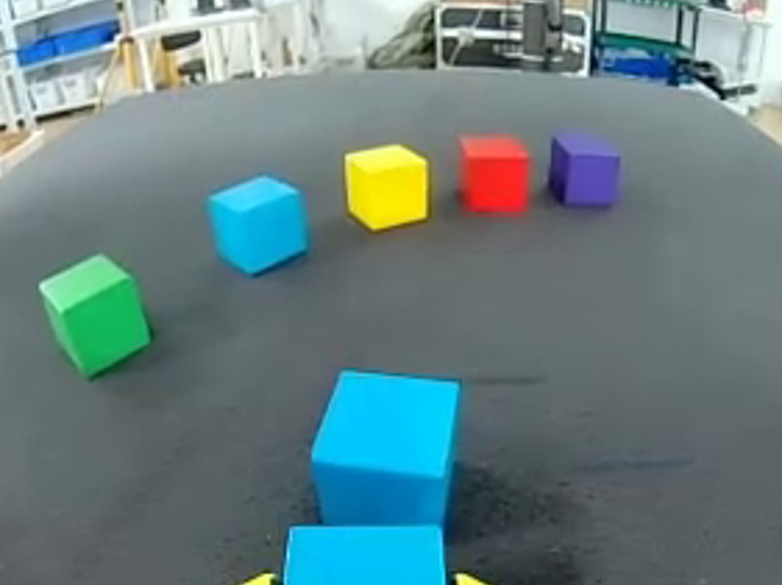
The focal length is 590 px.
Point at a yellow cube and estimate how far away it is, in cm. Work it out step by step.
Pixel: (388, 179)
Opposite edges: (346, 188), (427, 188)
Size in pixels = 427 - 346 = 81 px
Real size ≈ 3.9 cm
Distance = focal length × real size / size in pixels = 590 × 3.9 / 81 = 28.4 cm
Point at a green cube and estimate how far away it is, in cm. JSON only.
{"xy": [93, 299], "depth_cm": 18.5}
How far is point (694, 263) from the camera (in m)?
0.244
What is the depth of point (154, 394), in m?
0.188
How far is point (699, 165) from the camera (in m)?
0.347
